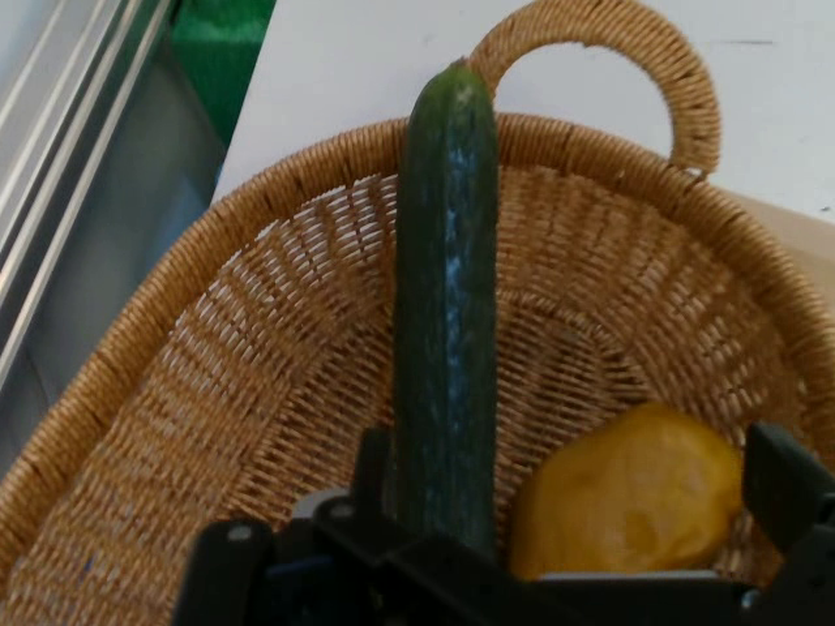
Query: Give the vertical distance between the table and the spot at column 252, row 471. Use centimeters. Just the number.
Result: 4.1
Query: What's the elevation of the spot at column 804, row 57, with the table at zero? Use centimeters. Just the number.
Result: 0.0
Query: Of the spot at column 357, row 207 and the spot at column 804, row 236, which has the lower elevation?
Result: spot at column 804, row 236
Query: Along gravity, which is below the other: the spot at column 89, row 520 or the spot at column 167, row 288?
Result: spot at column 89, row 520
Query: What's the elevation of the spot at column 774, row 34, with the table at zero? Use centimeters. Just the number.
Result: 0.0
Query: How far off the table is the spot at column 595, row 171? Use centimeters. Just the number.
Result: 8.4
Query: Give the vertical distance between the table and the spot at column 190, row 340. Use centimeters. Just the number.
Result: 7.9
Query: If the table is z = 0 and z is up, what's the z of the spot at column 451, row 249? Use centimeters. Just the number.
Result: 11.2
